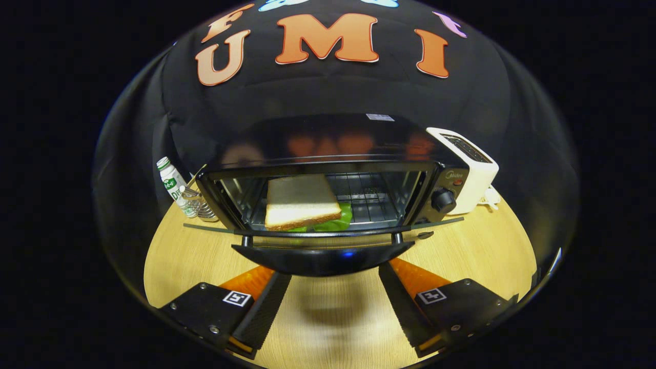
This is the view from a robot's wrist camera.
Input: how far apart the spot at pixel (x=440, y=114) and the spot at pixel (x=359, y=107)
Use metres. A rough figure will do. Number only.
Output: 0.34
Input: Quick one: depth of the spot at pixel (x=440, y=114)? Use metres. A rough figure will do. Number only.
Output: 0.50
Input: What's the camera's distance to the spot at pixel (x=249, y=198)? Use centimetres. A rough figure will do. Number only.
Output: 25
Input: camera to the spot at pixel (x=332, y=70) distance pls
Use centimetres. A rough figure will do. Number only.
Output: 41
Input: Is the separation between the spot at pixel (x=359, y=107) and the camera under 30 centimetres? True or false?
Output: false
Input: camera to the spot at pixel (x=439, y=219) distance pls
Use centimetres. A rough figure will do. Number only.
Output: 22
